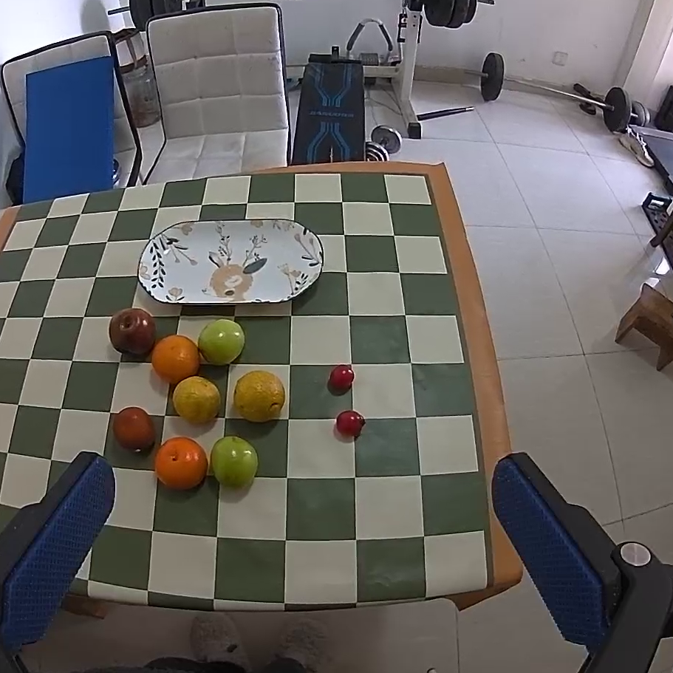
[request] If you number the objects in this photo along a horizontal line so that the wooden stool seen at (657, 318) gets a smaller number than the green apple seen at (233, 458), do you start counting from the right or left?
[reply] Right.
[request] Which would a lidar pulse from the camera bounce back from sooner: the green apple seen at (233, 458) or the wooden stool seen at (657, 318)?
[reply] The green apple.
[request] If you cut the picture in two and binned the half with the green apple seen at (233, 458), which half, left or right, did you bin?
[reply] Left.
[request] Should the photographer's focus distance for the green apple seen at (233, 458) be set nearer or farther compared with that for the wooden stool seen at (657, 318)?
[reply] Nearer.
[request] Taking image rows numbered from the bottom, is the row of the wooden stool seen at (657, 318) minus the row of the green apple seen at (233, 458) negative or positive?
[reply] Positive.
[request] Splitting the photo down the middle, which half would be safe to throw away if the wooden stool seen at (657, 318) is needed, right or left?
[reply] Left.
